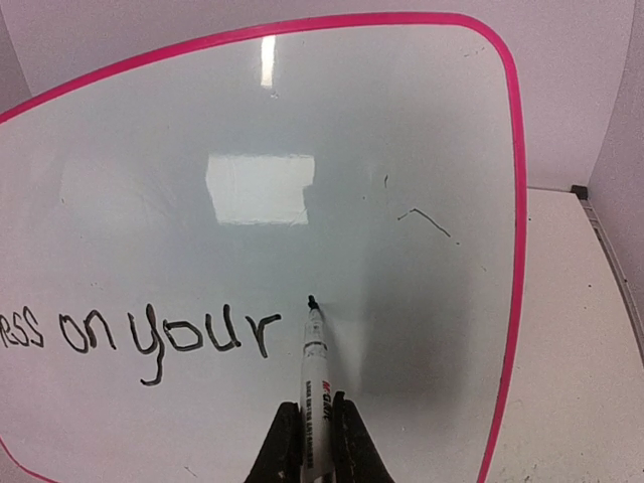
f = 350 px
distance the white marker at pixel [316, 366] to point [277, 132]: 9.1 cm
distance point [254, 79] to point [457, 324]: 13.9 cm
distance point [122, 96] to point [328, 38]: 9.5 cm
distance point [39, 371] to point [275, 380]: 17.8 cm
the white marker at pixel [316, 366] z distance from camera: 11.0 cm
further back: point [39, 371] or point [254, 79]: Point [39, 371]
farther from viewpoint point [275, 380] vs point [122, 96]: Point [275, 380]
